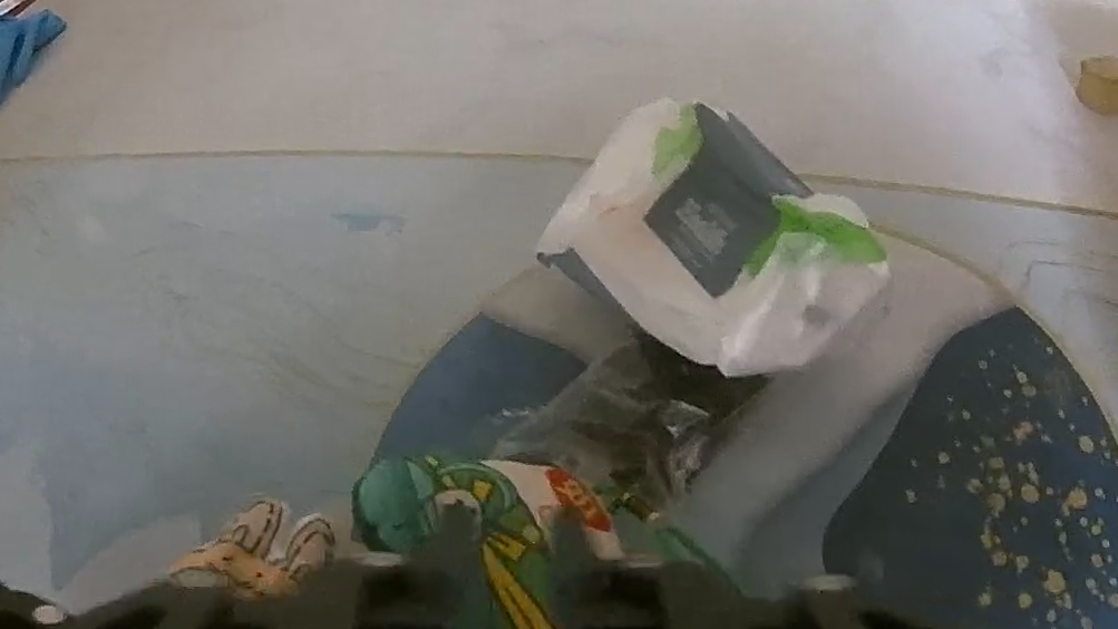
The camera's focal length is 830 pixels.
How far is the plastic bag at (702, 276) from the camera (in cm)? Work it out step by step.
True size ≈ 6.1 cm
Edges: (659, 340), (780, 163)
Size in pixels = √((780 − 659)² + (340 − 163)²) = 214 px
Distance = focal length × true size / size in pixels = 830 × 6.1 / 214 = 23.7 cm
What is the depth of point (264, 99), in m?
0.430
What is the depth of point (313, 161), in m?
0.382
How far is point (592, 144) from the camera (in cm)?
34.6
